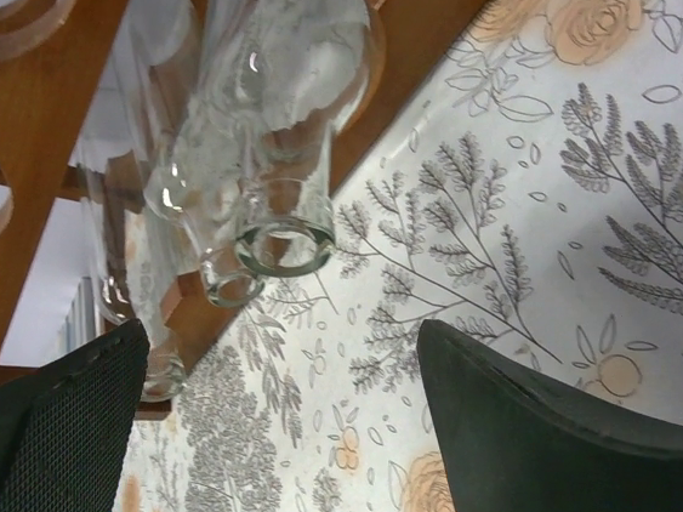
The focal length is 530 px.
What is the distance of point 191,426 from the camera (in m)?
0.325

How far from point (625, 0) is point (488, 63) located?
0.045 m

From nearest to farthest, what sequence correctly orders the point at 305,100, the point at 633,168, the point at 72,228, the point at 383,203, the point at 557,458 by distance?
the point at 557,458 < the point at 633,168 < the point at 305,100 < the point at 383,203 < the point at 72,228

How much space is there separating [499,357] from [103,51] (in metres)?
0.148

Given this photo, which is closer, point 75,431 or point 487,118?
point 75,431

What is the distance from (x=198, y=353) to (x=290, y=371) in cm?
9.1

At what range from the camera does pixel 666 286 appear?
0.139 meters

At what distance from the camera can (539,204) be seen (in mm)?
169

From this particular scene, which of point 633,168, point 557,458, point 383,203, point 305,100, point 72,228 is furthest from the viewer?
point 72,228

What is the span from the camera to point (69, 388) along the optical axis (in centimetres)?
9.1

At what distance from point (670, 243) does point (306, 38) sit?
0.412ft

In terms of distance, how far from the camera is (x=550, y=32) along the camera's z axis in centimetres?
17.7

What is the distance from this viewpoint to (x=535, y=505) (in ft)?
0.279

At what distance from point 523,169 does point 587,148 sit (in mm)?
20

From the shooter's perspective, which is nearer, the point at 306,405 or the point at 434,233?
the point at 434,233

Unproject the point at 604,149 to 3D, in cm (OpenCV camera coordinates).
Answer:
(7.4, -3.0, 15.7)

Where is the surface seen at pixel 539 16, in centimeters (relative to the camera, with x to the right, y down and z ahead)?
(6.5, -7.9, 18.1)

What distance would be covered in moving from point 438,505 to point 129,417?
10.8 cm

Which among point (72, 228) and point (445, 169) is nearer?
point (445, 169)

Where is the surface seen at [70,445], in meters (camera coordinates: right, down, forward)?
(-0.050, 0.035, 0.091)

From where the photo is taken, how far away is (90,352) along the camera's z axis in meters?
0.109

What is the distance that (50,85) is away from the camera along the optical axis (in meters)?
0.164

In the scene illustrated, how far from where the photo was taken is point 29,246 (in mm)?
209
